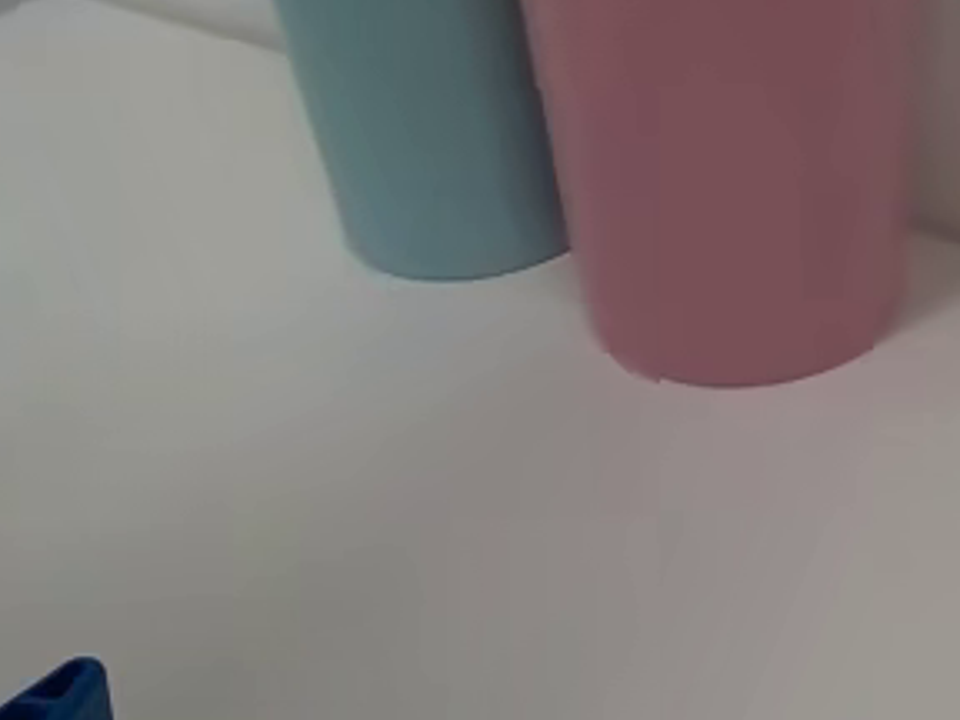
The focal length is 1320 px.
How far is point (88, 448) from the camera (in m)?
0.578
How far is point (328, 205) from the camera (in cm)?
73.3
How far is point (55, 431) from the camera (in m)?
0.591
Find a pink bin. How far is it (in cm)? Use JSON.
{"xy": [721, 11], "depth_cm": 45.3}
